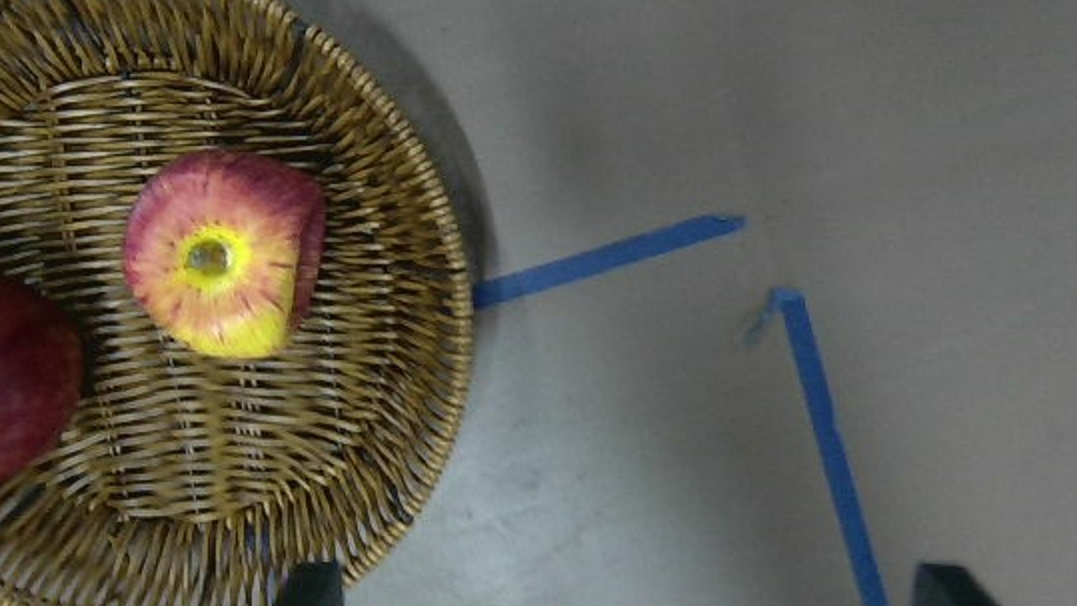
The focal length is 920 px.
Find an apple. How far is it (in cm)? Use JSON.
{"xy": [226, 229], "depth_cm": 28.6}
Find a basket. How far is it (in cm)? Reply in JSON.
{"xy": [52, 79], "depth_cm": 32.8}
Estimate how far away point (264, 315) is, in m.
0.29
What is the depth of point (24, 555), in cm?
35.1
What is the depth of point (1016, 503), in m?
0.36
